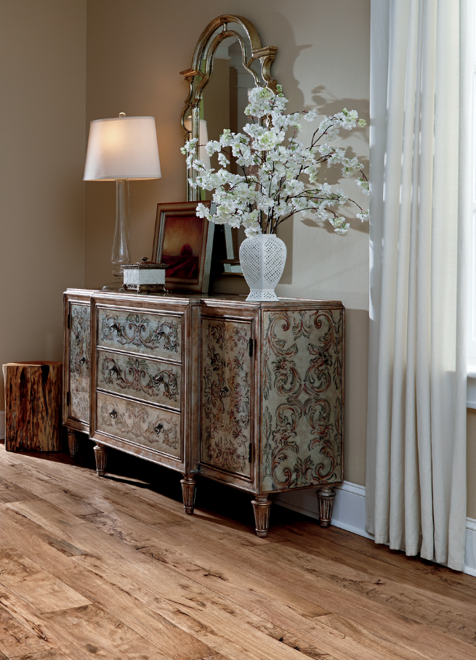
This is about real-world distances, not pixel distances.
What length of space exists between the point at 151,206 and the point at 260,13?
121 cm

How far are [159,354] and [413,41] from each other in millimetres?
1462

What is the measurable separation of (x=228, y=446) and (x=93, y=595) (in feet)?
2.59

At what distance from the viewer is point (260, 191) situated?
302cm

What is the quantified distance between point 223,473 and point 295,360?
1.63ft

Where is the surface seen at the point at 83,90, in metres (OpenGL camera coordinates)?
(-0.92, 1.42, -4.80)

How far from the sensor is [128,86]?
4.36 m

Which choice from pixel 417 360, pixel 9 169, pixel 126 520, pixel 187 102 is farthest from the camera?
pixel 9 169

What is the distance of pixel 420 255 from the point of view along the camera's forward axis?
2550 mm

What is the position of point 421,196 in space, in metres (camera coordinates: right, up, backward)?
(0.58, 0.42, -2.55)

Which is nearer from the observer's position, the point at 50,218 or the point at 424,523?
the point at 424,523

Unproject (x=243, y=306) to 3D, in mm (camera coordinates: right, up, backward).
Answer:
(20, 83, -2803)

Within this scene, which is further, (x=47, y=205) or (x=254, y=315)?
(x=47, y=205)

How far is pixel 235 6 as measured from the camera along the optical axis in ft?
11.6

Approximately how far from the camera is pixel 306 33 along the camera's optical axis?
3141 millimetres

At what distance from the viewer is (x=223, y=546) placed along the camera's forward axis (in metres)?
2.73

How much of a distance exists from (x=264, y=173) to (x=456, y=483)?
1265 mm

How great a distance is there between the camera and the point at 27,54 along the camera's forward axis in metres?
4.58

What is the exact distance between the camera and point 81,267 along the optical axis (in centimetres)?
483

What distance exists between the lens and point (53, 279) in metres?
4.72

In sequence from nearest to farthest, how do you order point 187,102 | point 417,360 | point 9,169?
1. point 417,360
2. point 187,102
3. point 9,169

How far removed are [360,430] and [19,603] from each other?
1.33 metres

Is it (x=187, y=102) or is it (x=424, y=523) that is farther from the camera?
(x=187, y=102)
